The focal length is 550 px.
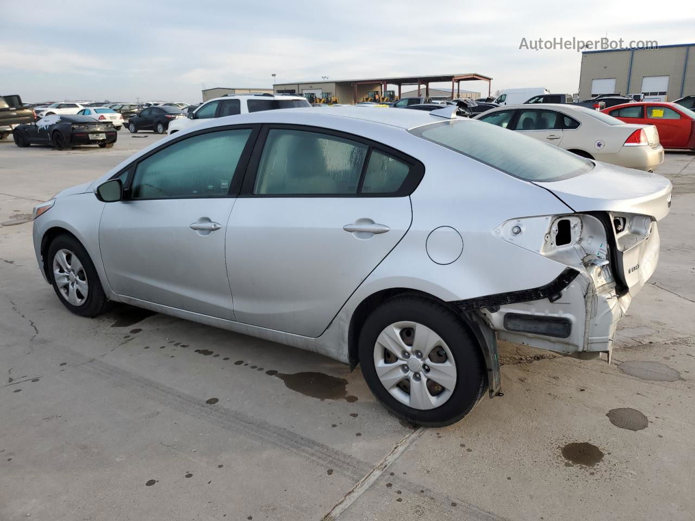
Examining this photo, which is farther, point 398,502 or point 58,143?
point 58,143

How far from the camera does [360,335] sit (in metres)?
2.95

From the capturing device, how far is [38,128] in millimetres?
19750

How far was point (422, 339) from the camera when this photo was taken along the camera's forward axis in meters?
2.69

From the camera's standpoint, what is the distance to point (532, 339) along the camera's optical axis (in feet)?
8.40

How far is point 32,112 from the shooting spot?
22.9m

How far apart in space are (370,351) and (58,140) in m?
19.7

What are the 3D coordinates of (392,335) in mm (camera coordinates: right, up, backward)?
(227, -374, -2775)

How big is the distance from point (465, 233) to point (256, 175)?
136cm

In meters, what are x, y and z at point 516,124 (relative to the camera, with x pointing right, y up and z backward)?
(3.25, 2.63, -10.68)

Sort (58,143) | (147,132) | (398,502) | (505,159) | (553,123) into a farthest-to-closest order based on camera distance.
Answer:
(147,132) > (58,143) > (553,123) > (505,159) > (398,502)

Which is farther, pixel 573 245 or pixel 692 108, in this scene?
pixel 692 108

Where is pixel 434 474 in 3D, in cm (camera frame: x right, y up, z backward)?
(39, -97, -251)

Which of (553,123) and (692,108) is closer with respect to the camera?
(553,123)

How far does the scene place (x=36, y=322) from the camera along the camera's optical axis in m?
4.37

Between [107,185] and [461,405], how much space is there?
2724 millimetres

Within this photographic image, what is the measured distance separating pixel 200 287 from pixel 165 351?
64 centimetres

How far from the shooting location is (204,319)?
3.60 metres

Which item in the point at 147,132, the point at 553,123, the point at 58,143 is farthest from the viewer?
the point at 147,132

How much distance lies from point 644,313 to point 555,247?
233 centimetres

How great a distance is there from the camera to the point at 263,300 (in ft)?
10.6

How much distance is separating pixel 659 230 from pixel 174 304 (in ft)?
19.6

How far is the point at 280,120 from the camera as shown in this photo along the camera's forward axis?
3254 millimetres
